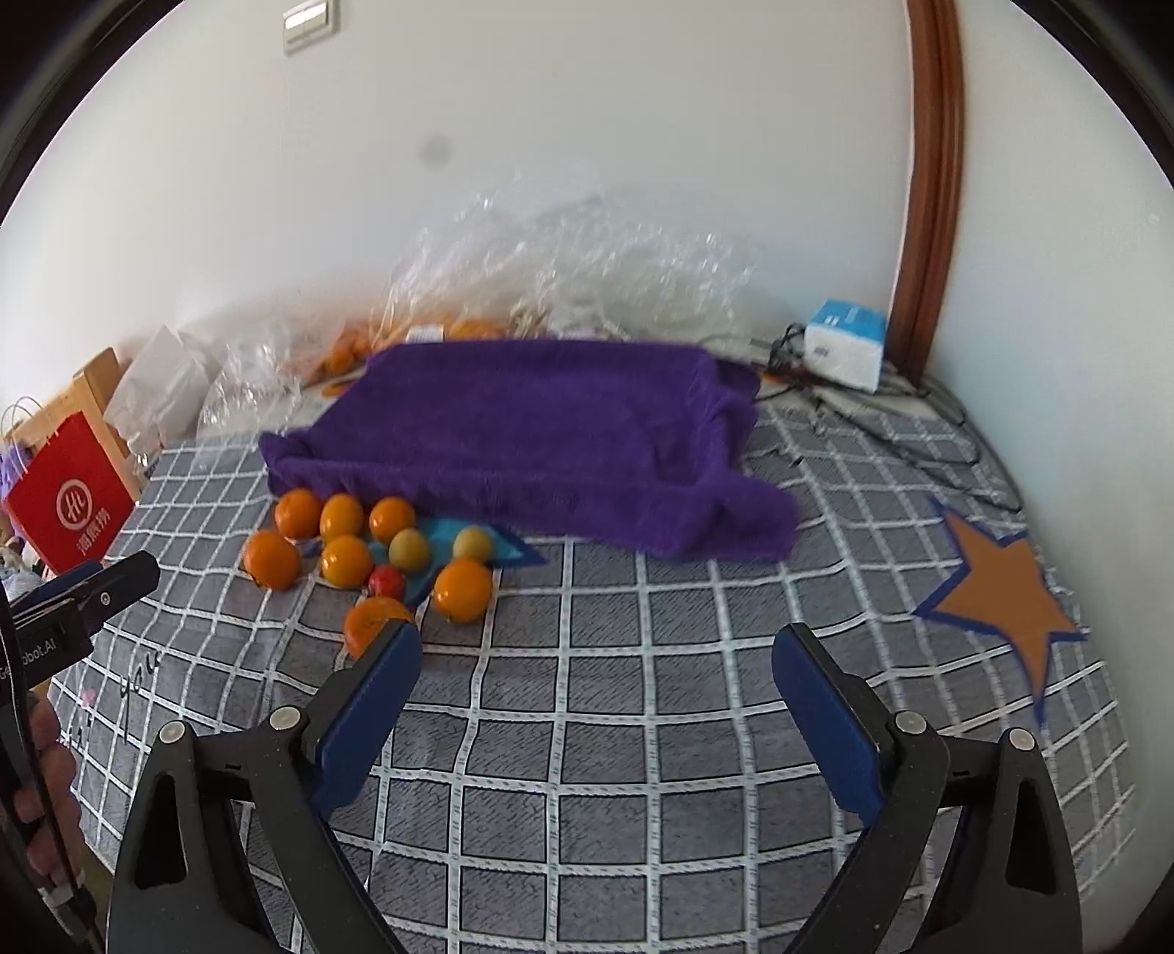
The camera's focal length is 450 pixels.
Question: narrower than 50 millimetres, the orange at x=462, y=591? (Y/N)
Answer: Y.

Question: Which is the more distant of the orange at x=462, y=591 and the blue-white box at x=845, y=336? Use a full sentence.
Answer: Seen from the camera, of the orange at x=462, y=591 and the blue-white box at x=845, y=336 the further one is the blue-white box.

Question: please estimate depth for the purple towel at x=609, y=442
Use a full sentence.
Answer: The picture puts the purple towel at x=609, y=442 at a depth of 346 millimetres.

